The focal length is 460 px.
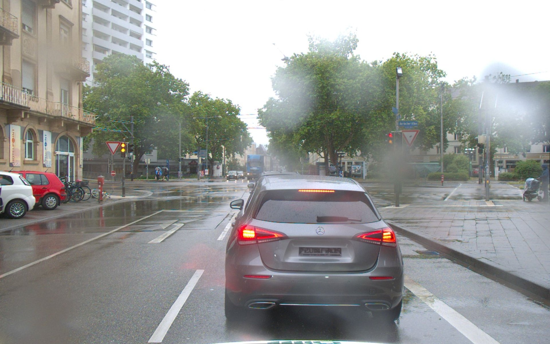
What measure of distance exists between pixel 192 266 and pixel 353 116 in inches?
2168

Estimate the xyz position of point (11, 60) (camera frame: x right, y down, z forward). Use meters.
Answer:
(-14.92, -5.74, 25.75)

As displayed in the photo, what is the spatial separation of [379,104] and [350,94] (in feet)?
24.3

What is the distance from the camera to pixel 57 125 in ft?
99.2

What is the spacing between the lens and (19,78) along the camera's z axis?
25771mm

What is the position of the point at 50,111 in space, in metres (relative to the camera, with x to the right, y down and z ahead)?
(-14.59, -3.53, 29.50)

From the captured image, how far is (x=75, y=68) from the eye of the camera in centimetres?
3207

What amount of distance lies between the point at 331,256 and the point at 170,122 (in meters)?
78.3

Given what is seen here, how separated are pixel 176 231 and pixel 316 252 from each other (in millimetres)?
7947

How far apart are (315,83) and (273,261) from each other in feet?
190

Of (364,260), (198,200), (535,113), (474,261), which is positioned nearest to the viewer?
(364,260)

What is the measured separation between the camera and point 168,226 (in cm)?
1302

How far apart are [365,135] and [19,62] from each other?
5462 cm

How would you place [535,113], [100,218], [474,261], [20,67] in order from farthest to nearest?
[20,67] > [100,218] > [474,261] > [535,113]

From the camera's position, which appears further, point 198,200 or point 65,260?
point 198,200

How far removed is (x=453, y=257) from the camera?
8451 mm

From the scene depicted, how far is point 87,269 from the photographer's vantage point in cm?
730

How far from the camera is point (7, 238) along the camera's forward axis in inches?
591

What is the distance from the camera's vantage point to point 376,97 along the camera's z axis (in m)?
59.7

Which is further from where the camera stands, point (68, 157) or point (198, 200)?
point (198, 200)

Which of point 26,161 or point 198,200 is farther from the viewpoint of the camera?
point 198,200

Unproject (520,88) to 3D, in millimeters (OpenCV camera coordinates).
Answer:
(3515, -1118, 6754)

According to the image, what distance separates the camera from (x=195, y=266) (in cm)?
739
